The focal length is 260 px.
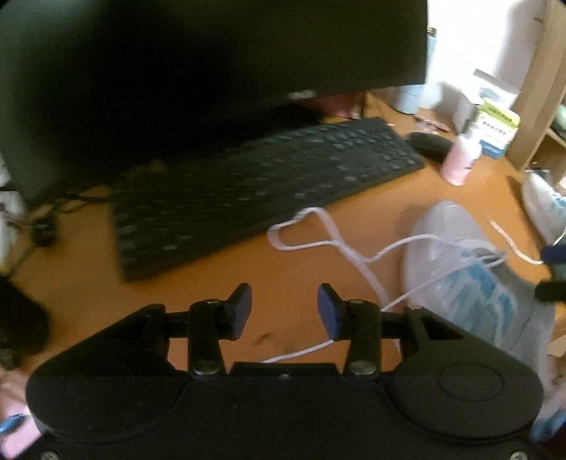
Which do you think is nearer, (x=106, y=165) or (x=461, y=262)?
(x=106, y=165)

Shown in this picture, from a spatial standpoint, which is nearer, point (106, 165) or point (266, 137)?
point (106, 165)

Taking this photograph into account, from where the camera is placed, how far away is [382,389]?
0.051 meters

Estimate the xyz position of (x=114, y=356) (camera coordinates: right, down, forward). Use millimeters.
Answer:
(-47, 36, 56)

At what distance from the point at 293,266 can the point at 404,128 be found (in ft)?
1.252

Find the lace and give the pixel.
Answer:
(318, 216)

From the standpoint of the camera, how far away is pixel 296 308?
231mm

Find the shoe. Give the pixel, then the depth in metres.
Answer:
(442,230), 0.231 metres

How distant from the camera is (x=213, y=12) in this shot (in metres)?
0.147

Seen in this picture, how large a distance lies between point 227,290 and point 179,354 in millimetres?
76

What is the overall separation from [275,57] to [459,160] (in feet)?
0.991

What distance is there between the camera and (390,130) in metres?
0.389

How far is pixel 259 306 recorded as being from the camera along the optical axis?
9.07 inches

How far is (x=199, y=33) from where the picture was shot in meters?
0.153

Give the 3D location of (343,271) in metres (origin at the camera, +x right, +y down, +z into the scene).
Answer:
(0.059, 0.042, 0.257)

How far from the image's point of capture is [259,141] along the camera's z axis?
0.330 m

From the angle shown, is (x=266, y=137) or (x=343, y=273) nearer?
(x=343, y=273)

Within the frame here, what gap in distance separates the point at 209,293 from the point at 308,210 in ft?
0.401

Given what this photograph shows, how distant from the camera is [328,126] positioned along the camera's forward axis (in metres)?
0.359
